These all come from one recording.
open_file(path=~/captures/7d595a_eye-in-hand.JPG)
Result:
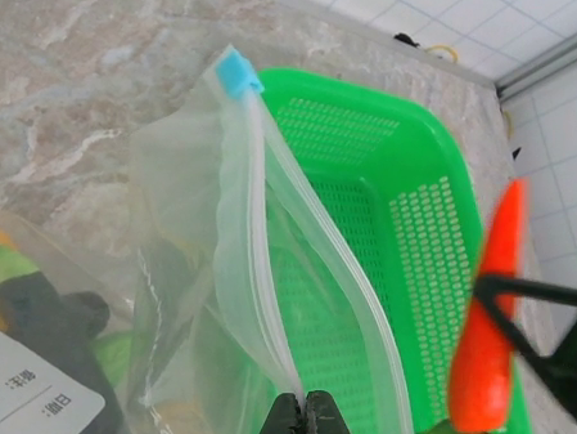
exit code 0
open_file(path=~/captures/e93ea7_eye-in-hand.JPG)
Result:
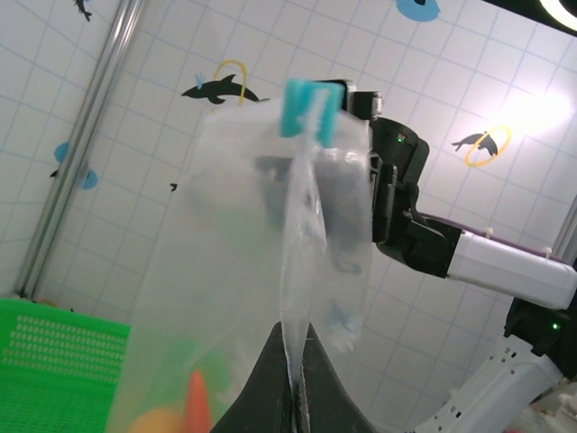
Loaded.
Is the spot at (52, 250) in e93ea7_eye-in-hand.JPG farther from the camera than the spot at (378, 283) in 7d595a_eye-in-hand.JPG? yep
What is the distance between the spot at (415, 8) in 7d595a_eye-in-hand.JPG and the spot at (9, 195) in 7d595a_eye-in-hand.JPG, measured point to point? 552mm
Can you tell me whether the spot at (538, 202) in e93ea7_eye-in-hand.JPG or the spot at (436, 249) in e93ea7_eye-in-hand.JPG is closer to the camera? the spot at (436, 249) in e93ea7_eye-in-hand.JPG
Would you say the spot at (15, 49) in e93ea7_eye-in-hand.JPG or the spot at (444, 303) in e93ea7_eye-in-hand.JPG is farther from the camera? the spot at (444, 303) in e93ea7_eye-in-hand.JPG
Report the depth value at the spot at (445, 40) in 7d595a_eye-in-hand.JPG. 745mm
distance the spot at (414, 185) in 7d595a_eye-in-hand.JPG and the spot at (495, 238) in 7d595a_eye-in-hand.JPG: 245mm
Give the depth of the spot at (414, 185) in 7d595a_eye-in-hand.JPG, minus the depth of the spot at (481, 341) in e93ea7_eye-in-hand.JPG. -244mm
